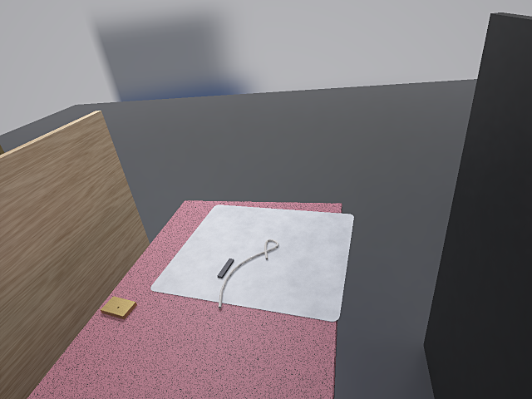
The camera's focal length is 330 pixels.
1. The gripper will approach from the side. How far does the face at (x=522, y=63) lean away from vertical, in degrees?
0°
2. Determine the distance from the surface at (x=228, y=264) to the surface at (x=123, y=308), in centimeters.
24.4 cm
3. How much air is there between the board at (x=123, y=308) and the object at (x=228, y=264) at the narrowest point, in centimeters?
18.3 cm
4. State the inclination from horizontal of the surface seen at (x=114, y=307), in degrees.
0°
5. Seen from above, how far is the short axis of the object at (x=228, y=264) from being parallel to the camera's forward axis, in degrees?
68°
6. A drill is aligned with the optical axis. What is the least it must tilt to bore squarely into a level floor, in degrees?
60°
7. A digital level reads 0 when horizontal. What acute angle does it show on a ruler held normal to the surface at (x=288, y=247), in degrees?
90°
